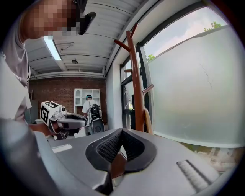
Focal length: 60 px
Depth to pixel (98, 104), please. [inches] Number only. 85.1
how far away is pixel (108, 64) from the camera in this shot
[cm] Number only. 181.8
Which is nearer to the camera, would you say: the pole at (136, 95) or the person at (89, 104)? pole
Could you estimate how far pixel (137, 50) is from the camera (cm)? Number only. 107.8
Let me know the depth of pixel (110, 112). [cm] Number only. 185.8
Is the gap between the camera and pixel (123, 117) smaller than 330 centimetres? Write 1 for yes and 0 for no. 1
